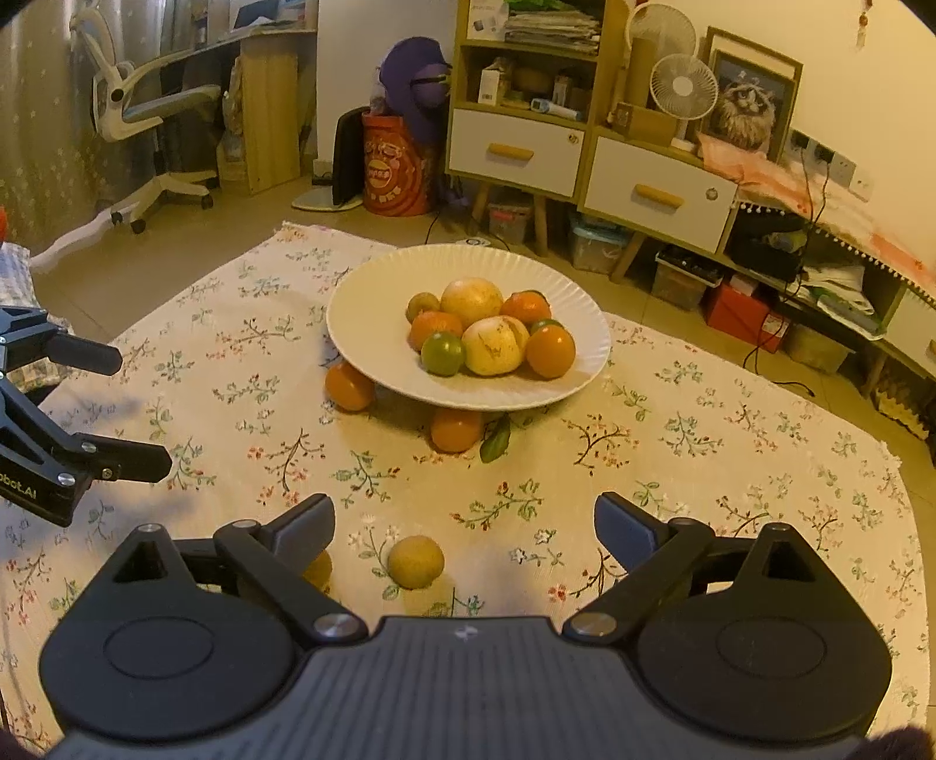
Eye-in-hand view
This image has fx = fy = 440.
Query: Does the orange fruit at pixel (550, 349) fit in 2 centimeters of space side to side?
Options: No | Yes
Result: No
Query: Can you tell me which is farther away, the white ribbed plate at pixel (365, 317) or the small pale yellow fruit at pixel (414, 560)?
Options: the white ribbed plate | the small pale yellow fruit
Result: the white ribbed plate
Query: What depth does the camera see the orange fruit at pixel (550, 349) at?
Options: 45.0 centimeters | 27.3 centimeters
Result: 27.3 centimeters
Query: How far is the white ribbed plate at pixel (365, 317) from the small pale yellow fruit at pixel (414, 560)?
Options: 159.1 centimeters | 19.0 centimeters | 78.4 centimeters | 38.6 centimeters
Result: 19.0 centimeters
